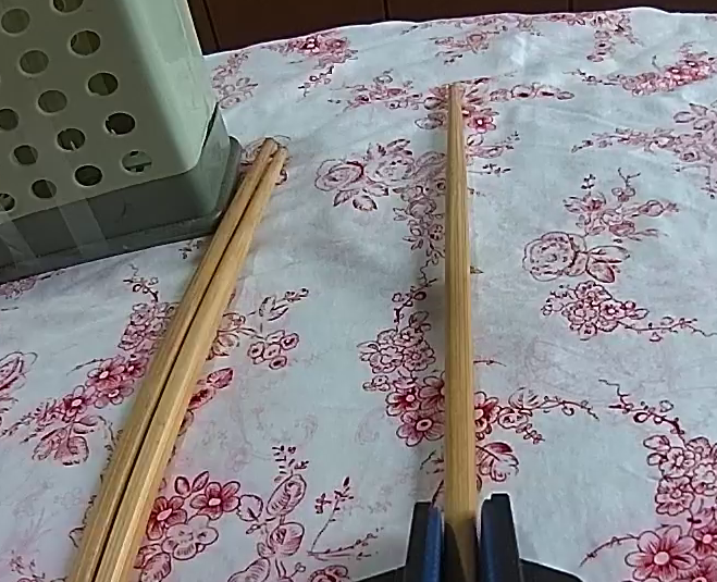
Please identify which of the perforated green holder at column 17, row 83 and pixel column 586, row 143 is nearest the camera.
the perforated green holder at column 17, row 83
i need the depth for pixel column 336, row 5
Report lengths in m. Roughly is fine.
1.34 metres
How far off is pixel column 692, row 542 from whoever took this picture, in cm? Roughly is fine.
11 centimetres
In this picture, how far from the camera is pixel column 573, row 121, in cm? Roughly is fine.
23 centimetres
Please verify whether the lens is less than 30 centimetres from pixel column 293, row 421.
yes
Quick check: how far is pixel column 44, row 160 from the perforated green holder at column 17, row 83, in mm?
29 millimetres
